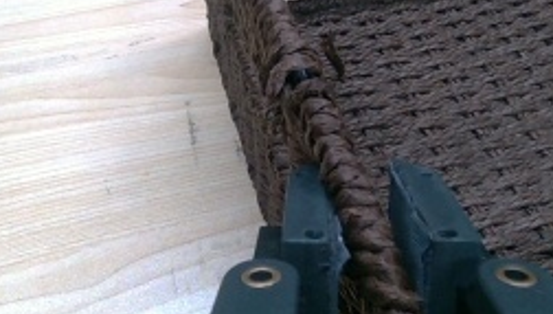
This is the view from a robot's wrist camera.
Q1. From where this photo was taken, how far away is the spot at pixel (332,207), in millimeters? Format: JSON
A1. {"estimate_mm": 87}

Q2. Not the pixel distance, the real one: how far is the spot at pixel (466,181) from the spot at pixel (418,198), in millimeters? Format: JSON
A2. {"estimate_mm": 132}

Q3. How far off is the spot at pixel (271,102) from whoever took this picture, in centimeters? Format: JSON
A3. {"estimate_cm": 12.2}

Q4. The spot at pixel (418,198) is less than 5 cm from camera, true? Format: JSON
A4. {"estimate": false}

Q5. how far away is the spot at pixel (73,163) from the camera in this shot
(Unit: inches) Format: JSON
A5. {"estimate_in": 9.3}

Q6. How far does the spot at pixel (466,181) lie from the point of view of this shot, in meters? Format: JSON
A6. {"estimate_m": 0.205}

